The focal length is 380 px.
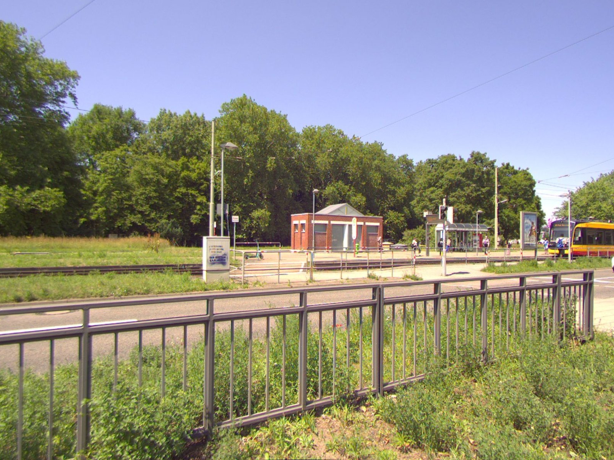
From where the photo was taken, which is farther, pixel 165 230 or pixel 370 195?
pixel 370 195

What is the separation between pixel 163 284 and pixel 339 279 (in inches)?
226

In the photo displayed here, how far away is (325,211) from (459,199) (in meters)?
47.7

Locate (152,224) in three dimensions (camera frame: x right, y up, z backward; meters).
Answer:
(-19.17, 0.65, -46.48)

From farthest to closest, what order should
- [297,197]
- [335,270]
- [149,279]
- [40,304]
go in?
[297,197], [335,270], [149,279], [40,304]

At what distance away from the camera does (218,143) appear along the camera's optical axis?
42.8ft

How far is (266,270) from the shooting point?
1495 cm

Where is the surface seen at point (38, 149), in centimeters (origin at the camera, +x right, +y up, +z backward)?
(-2812, 812, -3933)

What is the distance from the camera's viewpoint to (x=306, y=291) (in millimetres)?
11184

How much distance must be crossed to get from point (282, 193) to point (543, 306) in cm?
5549

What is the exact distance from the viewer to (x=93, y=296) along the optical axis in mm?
9141

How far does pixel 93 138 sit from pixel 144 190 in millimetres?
19706

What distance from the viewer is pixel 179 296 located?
394 inches

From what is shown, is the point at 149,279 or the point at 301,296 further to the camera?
the point at 149,279

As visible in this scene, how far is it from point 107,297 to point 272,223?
50.1 meters

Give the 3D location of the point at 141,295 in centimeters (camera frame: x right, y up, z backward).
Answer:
(-426, -164, -969)

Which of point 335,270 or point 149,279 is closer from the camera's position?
point 149,279

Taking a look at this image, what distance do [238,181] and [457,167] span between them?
115 ft

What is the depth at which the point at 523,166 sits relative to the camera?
74.9 meters

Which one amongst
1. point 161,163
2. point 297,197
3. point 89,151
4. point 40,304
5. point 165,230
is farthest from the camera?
point 297,197

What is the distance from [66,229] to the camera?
4067cm

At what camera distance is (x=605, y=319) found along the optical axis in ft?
20.4

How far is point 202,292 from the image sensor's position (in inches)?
411
